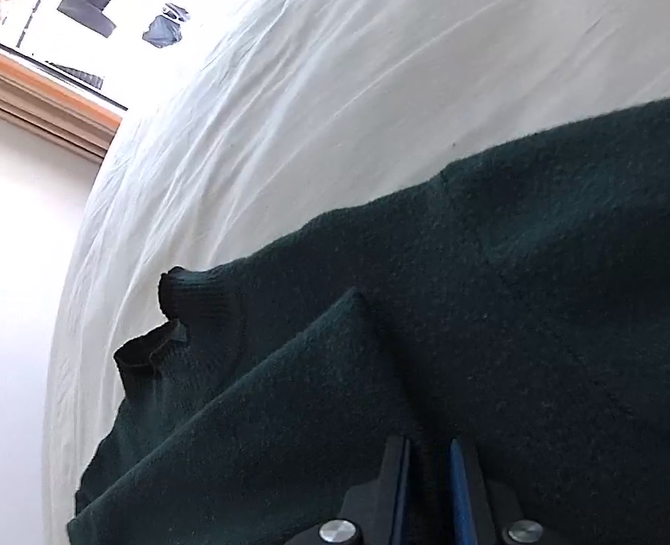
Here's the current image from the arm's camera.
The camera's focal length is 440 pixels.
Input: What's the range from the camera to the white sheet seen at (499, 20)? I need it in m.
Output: 0.181
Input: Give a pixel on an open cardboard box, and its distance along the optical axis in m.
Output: no open cardboard box visible
